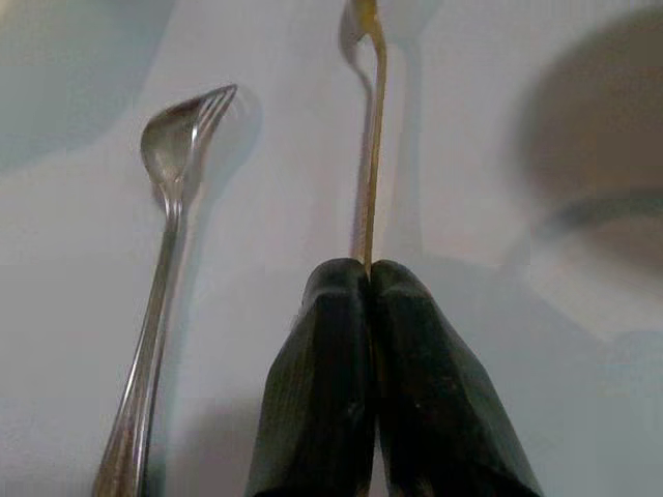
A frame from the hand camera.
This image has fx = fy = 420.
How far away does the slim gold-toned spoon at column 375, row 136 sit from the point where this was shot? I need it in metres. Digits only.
0.129

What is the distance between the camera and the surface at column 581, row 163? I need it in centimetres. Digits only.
10.0

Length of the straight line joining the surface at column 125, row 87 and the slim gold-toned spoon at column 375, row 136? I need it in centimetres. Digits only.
15.6

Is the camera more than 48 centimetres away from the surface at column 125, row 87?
No.

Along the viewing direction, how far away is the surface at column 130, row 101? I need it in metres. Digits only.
0.206

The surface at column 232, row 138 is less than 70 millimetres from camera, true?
No.

